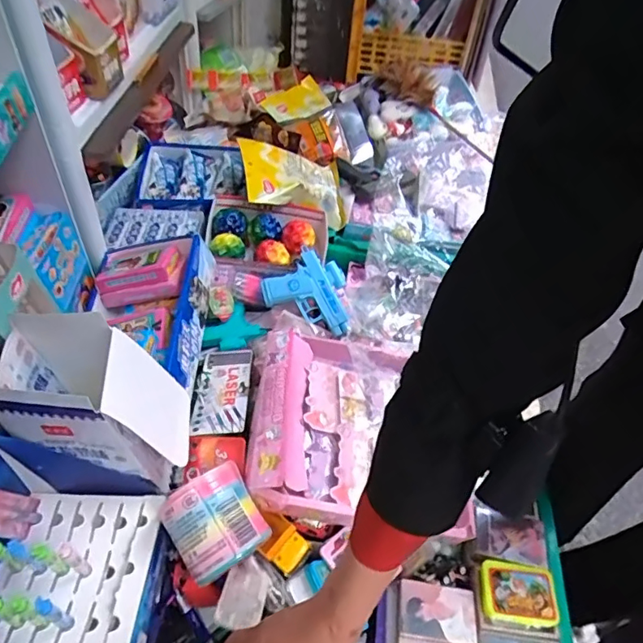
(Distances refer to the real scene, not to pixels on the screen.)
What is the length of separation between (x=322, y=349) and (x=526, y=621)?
42.2 centimetres

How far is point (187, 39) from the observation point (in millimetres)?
1019

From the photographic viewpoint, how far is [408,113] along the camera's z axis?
1177mm

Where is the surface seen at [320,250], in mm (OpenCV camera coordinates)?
(-2, -134, 974)

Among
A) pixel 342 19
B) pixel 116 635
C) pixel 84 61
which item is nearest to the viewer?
pixel 116 635

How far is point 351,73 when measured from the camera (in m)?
1.33

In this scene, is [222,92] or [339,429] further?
[222,92]

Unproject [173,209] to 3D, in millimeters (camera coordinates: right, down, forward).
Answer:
(-263, -199, 918)

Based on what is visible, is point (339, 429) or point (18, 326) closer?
point (18, 326)

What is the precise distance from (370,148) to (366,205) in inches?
6.12

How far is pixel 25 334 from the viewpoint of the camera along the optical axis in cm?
56.2

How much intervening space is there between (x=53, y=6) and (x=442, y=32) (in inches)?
38.88

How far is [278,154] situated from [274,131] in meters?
0.12

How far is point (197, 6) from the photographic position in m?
1.04

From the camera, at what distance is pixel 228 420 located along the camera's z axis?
664mm

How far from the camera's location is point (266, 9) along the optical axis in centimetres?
132.3

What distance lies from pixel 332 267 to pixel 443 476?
553 mm

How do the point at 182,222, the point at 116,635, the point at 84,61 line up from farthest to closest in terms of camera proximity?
1. the point at 182,222
2. the point at 84,61
3. the point at 116,635

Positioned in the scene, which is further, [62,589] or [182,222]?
[182,222]

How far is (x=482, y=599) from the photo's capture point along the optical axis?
602mm

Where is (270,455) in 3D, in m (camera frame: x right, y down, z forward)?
(-0.058, 0.154, 0.593)

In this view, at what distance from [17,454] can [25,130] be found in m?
0.35

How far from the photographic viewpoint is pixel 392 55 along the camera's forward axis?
1.26 meters
